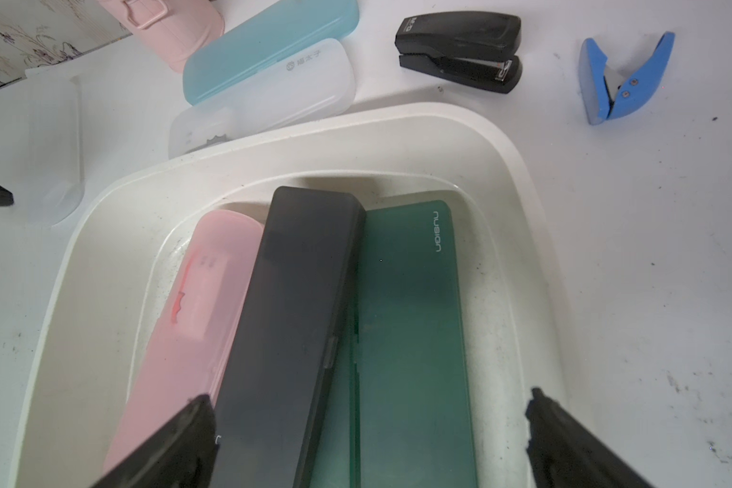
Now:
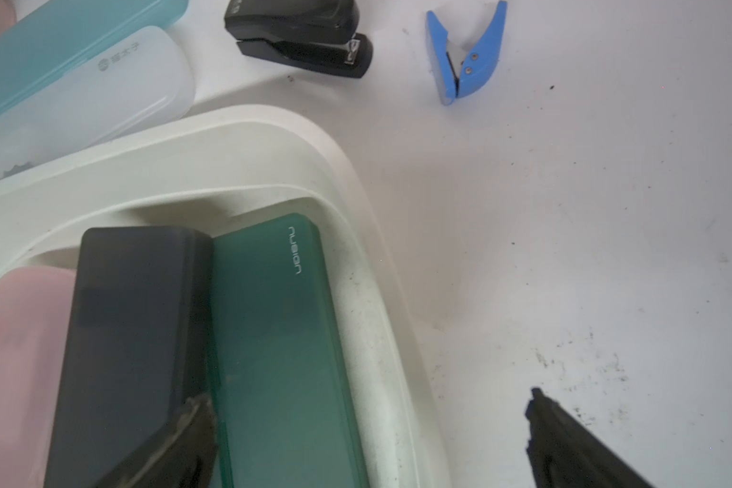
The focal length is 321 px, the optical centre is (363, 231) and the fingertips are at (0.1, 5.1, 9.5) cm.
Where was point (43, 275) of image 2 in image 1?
[234, 218]
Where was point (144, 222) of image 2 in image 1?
[322, 188]
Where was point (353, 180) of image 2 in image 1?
[524, 176]
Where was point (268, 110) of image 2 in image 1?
[451, 108]
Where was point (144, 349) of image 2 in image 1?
[311, 285]
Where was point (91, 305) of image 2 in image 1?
[274, 244]
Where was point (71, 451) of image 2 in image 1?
[246, 352]
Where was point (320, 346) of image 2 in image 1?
[449, 318]
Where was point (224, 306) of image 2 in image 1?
[369, 267]
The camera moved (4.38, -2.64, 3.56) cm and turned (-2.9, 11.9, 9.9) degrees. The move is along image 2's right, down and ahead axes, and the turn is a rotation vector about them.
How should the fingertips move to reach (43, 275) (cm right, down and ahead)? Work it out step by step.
Match in image 1: (234, 218)
Lens distortion: small
Without the rotation = (234, 218) rotated by (2.9, -11.9, -9.9) degrees = (146, 231)
Shift in x = 146 - 43 = 103 px
Pixels from centre = 146 - 363 = -217 px
Depth = (focal length × move right - pixels from centre × move ahead) / shift = (321 × 4.38 - (-217) × 3.56) / 103 = (1405.98 - (-772.52)) / 103 = 2178.5 / 103 = 21.2 cm
Right of the camera ≈ -21.3 cm
Down from the camera ≈ 2.7 cm
From the fingertips = (right, down, depth) - fingertips = (-21.3, 2.7, 21.2) - (0.1, 5.1, 9.5) = (-21.4, -2.4, 11.7) cm
Would closing now pinch that exact spot? no
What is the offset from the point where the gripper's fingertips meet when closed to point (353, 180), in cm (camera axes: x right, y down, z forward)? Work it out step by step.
Match in image 1: (524, 176)
Lens distortion: small
Without the rotation = (524, 176) rotated by (2.9, -11.9, -9.9) degrees = (437, 144)
Shift in x = 437 - 353 = 84 px
Pixels from centre = 437 - 363 = 74 px
Depth = (focal length × move right - pixels from centre × move ahead) / shift = (321 × 4.38 - 74 × 3.56) / 84 = (1405.98 - 263.44) / 84 = 1142.54 / 84 = 13.6 cm
Right of the camera ≈ -0.4 cm
Down from the camera ≈ -2.0 cm
From the fingertips = (right, down, depth) - fingertips = (-0.4, -2.0, 13.6) - (0.1, 5.1, 9.5) = (-0.5, -7.1, 4.1) cm
Would closing now pinch that exact spot? no
